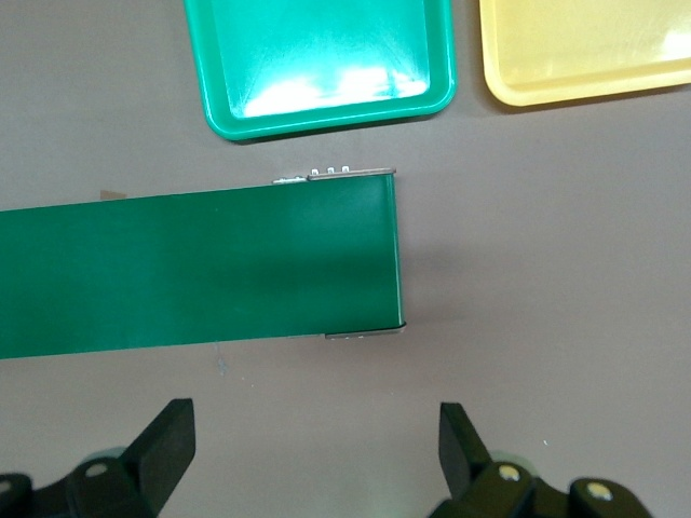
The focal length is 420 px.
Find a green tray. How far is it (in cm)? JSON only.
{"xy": [286, 65], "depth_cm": 42.9}
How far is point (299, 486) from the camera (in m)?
0.538
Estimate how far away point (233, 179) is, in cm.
45.5
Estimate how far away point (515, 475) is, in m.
0.102
